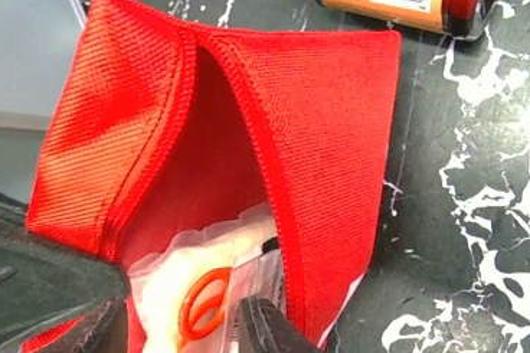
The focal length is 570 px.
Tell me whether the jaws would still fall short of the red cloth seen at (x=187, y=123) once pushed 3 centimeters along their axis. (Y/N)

Y

